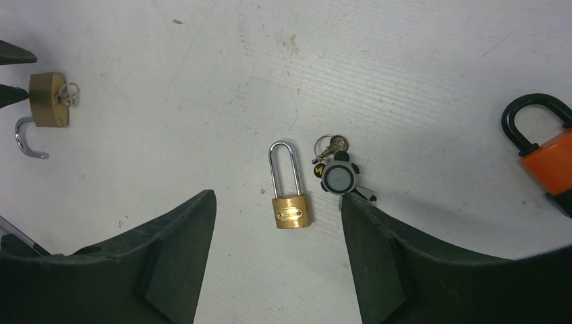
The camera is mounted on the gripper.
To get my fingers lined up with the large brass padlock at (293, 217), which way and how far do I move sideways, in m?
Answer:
0.011 right
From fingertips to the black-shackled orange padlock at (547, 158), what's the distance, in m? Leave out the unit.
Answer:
0.158
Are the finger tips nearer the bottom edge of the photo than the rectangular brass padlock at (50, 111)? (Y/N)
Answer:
Y
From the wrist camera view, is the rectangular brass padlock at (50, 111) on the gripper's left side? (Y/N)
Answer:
Y
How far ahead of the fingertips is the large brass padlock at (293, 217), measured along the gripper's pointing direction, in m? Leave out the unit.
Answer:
0.039
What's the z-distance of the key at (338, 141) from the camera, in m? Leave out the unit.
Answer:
0.231
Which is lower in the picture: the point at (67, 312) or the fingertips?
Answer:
the point at (67, 312)
